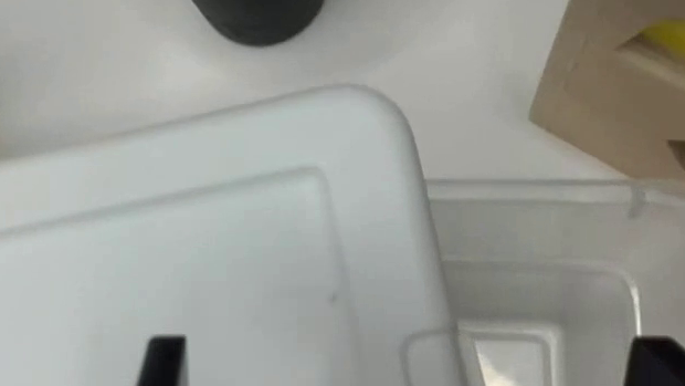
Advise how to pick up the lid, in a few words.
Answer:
Grip it by its rim.
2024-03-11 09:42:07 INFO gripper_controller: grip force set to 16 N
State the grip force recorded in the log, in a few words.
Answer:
16 N
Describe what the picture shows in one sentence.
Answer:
A white lid lies partly over a clear plastic container on a white surface, with a brown box holding something yellow and a black object near the top edge.
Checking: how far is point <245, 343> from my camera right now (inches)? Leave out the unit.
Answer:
7.5
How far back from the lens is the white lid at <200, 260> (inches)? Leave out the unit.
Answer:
7.7
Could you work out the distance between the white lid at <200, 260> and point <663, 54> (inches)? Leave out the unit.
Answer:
5.9
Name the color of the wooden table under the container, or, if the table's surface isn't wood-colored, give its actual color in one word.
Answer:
White
